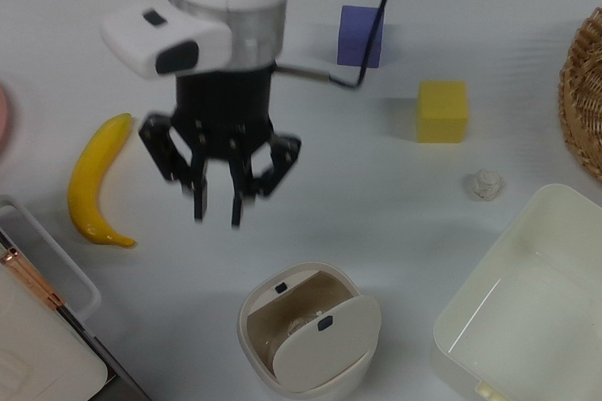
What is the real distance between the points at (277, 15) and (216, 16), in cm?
4.6
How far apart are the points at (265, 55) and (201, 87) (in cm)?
5.5
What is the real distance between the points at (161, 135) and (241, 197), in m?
0.087
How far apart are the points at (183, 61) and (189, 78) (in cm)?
4.3
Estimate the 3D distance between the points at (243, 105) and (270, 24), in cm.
6.9
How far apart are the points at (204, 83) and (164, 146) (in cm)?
9.9
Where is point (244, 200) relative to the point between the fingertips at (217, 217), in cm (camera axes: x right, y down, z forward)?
2.9, -1.6, -2.6
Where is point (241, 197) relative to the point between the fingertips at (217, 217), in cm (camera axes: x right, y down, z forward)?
2.8, -1.7, -3.5
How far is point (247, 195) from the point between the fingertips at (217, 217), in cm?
5.3
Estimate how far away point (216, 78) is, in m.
0.523
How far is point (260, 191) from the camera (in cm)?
62.0
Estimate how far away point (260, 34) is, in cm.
50.3
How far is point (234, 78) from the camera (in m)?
0.526
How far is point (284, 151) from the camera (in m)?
0.591
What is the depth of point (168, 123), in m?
0.592
